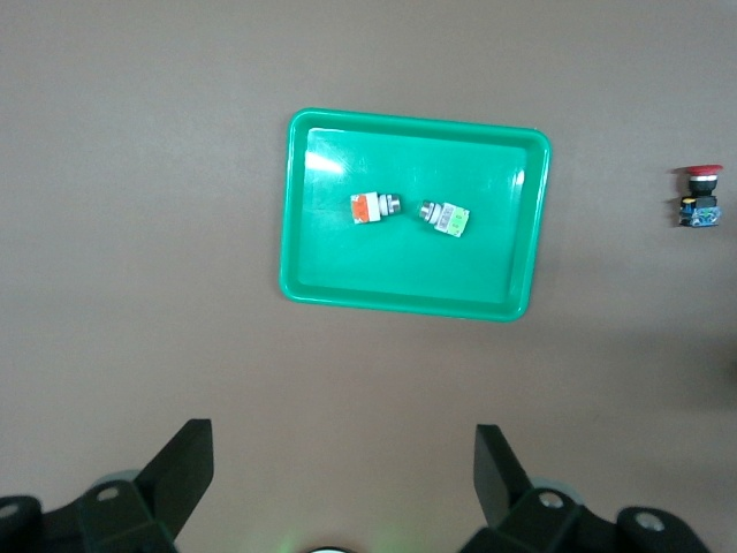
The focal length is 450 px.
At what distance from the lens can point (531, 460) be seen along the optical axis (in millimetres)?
673

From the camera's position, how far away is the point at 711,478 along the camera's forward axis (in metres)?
0.675

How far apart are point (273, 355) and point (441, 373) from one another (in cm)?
24.6

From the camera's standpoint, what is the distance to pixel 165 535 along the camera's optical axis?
84mm

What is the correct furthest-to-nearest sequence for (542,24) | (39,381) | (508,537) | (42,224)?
(39,381), (42,224), (542,24), (508,537)

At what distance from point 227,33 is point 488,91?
34.6cm

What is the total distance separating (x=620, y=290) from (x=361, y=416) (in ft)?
1.355

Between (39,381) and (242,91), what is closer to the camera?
(242,91)

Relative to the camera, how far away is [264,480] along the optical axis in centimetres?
68.7

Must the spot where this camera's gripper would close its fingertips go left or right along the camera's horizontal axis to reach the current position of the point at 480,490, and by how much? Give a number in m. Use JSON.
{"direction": "right", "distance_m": 0.046}

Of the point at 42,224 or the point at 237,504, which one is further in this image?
the point at 237,504

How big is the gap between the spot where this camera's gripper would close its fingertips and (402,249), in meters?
0.469

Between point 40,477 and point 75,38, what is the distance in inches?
25.40

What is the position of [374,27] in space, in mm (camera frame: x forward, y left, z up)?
(567, -3, 325)

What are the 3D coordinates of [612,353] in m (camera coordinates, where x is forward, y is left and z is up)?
(0.641, -0.347, -0.104)

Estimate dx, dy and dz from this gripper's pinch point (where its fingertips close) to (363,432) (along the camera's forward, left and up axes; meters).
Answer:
(0.505, 0.003, -0.165)

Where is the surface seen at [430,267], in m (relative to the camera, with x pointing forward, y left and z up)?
(0.622, -0.080, 0.019)

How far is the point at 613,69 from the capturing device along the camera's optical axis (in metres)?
0.572

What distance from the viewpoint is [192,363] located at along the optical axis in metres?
0.653

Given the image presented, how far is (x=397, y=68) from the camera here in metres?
0.576

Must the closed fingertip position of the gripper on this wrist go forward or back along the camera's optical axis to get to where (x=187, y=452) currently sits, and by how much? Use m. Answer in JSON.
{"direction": "back", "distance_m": 0.035}

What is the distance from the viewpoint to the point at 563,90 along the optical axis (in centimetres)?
57.8

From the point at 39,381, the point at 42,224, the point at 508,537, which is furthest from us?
the point at 39,381

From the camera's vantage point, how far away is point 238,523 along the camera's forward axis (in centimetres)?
70.2

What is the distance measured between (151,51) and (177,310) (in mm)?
347

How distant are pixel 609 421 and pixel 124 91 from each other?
2.706ft
